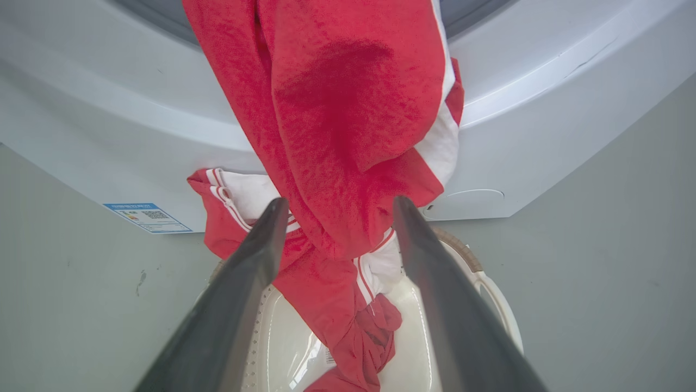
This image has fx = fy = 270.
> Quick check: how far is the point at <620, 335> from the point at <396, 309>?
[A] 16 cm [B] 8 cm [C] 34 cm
C
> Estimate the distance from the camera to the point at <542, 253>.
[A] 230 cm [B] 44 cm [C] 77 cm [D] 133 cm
B
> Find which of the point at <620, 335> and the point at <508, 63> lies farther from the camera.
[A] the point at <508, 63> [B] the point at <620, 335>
B
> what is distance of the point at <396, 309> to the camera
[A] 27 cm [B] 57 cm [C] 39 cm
C
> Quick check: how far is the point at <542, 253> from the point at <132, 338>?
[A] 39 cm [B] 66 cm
B
